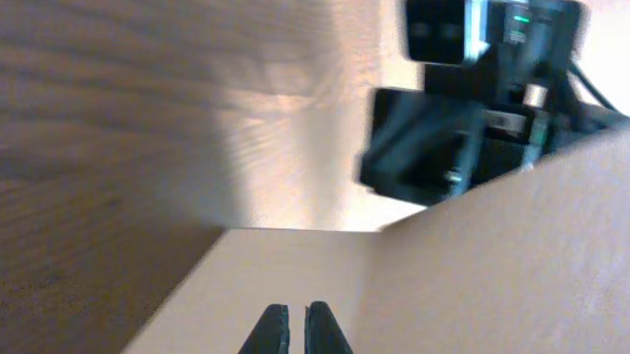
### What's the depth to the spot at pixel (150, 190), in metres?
I'd estimate 0.205 m.

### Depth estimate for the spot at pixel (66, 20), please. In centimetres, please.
That's 15.7 cm.

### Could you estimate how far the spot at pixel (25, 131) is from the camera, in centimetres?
14.1 cm from the camera.

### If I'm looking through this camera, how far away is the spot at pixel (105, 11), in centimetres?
It's 17.7 cm away.

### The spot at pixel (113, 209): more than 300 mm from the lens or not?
No

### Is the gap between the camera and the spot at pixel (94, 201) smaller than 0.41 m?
Yes

